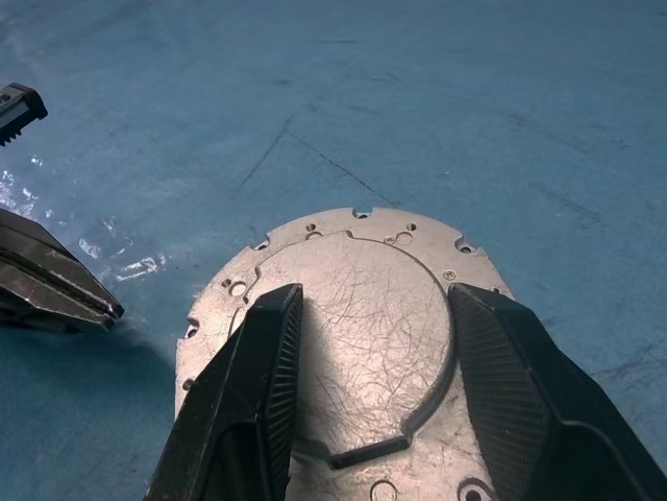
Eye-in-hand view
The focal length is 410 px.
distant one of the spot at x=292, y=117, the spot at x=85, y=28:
The spot at x=85, y=28
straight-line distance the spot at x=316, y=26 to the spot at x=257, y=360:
31.5 centimeters
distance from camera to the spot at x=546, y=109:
21.6 centimeters
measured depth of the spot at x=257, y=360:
7.2 centimeters
